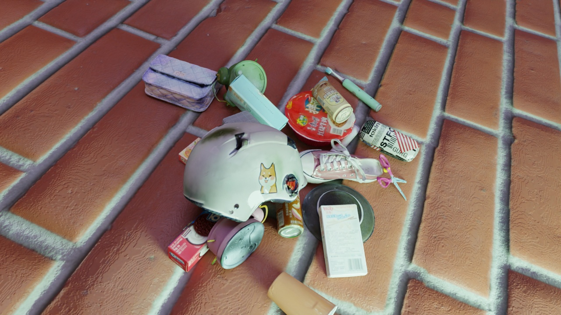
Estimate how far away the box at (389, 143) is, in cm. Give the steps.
Edge pixels: (361, 127), (416, 155)
Actual size parallel to the image plane ≈ 17.0 cm
Size in pixels = √((416 − 361)² + (155 − 127)²) = 62 px
Focal length ≈ 400 px
Distance from the camera = focal length × actual size ÷ size in pixels = 400 × 17.0 ÷ 62 = 109.7 cm
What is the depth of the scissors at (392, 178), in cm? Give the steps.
Edge pixels: (380, 154), (406, 200)
Actual size parallel to the image plane ≈ 13.3 cm
Size in pixels = √((406 − 380)² + (200 − 154)²) = 53 px
Distance from the camera = focal length × actual size ÷ size in pixels = 400 × 13.3 ÷ 53 = 100.4 cm
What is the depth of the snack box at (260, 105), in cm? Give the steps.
Edge pixels: (230, 83), (281, 129)
Actual size parallel to the image plane ≈ 18.0 cm
Size in pixels = √((281 − 230)² + (129 − 83)²) = 69 px
Distance from the camera = focal length × actual size ÷ size in pixels = 400 × 18.0 ÷ 69 = 104.3 cm
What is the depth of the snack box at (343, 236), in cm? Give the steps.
Edge pixels: (337, 205), (347, 277)
Actual size parallel to the image plane ≈ 16.1 cm
Size in pixels = √((347 − 337)² + (277 − 205)²) = 73 px
Distance from the camera = focal length × actual size ÷ size in pixels = 400 × 16.1 ÷ 73 = 88.2 cm
